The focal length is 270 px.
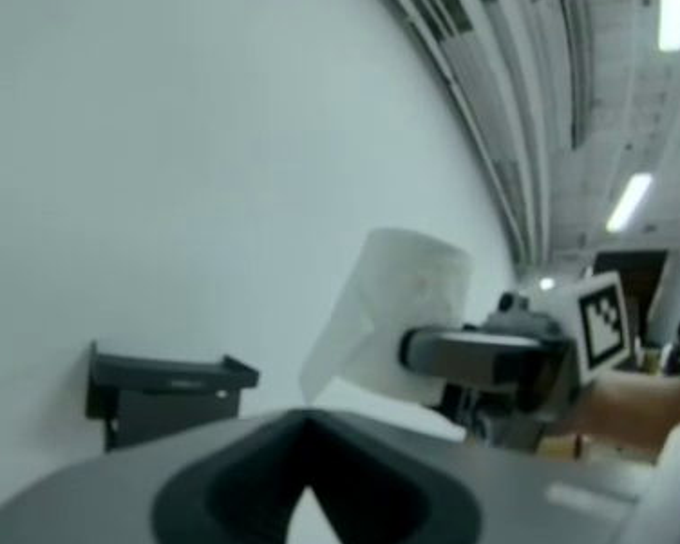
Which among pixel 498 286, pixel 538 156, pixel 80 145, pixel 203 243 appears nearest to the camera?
pixel 80 145

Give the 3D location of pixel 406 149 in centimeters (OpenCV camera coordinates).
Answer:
(22.9, -41.4, 87.8)

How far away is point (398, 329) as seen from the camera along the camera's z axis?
15.2 cm

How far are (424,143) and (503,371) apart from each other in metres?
1.078

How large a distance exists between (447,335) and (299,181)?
1.367ft

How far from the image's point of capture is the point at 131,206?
26.3 cm

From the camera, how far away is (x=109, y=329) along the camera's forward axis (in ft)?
0.786

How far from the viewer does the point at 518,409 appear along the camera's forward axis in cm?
16.0

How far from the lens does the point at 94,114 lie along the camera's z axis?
0.721 feet

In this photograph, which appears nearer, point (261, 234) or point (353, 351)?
point (353, 351)

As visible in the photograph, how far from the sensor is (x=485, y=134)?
1.755m

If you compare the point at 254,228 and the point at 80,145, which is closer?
the point at 80,145

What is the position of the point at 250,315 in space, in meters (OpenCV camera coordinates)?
(-0.135, 0.067, 0.396)

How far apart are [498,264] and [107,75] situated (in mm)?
2953

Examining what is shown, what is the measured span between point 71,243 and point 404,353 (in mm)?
336

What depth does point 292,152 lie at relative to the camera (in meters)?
0.473

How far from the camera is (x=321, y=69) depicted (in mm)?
548
